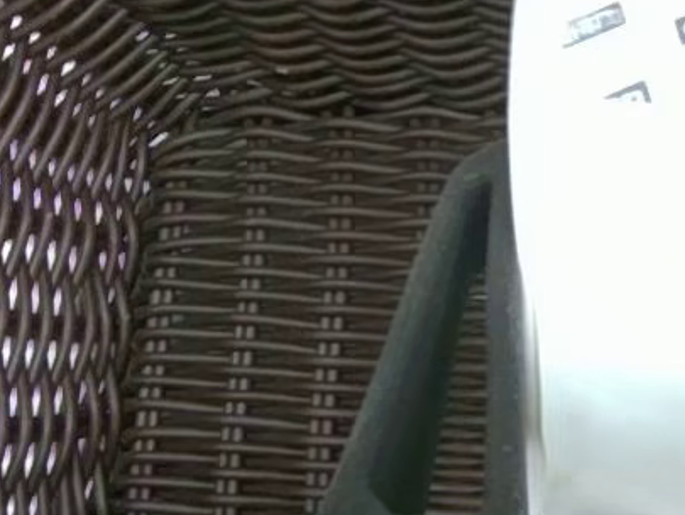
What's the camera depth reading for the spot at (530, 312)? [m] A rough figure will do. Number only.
0.13

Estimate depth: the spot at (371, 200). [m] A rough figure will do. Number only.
0.27

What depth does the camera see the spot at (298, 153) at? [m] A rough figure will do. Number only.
0.28

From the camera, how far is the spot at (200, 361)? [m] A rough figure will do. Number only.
0.27

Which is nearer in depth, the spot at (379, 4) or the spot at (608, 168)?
spot at (608, 168)

